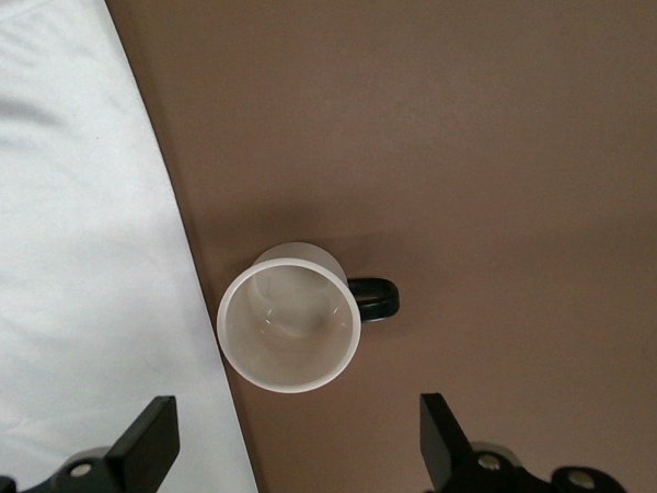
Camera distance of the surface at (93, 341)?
Roughly 14.7 in

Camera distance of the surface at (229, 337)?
Roughly 11.6 in

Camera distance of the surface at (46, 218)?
Roughly 13.9 in

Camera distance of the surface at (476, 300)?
Roughly 14.5 in

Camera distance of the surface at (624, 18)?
Roughly 12.7 in

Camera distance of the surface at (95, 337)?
Roughly 14.7 in

